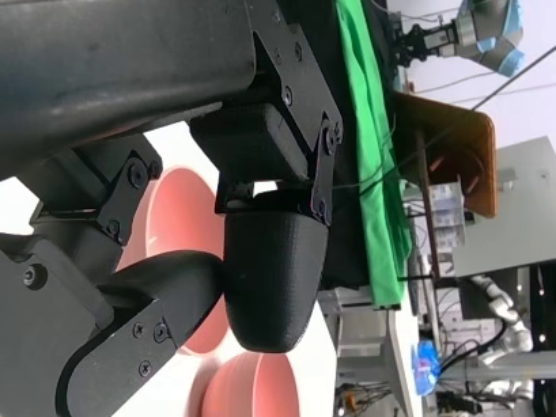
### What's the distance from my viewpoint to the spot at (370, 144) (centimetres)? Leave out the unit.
109.0

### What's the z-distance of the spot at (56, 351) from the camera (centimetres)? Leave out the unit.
8.6

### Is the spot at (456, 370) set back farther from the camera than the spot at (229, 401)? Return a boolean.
True

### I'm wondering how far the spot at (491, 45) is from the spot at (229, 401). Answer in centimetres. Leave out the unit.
150.8

